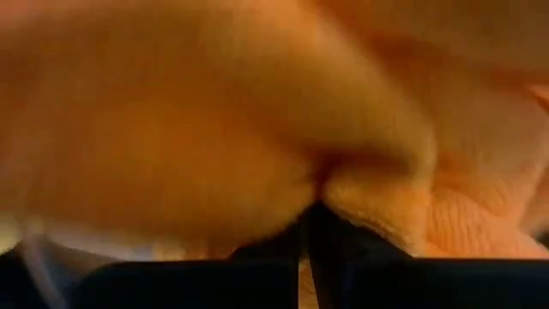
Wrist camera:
What is the true 3D distance from the surface at 506,208 to the surface at 483,87 in cm? No need to be exact. Digits only. Answer: 5
Which is the closer of the two, the surface at 495,154 or the surface at 264,57? Answer: surface at 264,57
How far apart are the surface at 124,213 and the surface at 232,178 in real space, point to point in cm? No need to be exact. Digits only. Answer: 4
